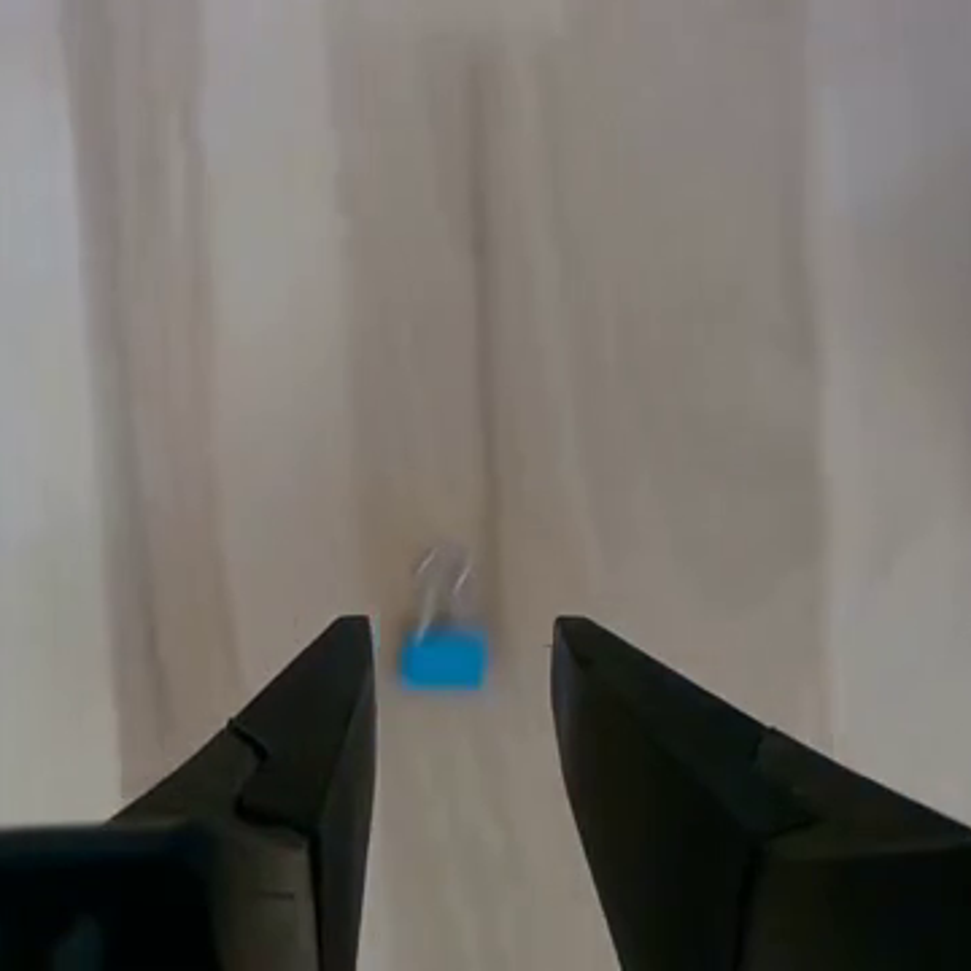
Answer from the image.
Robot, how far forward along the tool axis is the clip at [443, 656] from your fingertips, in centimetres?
roughly 4.3 centimetres
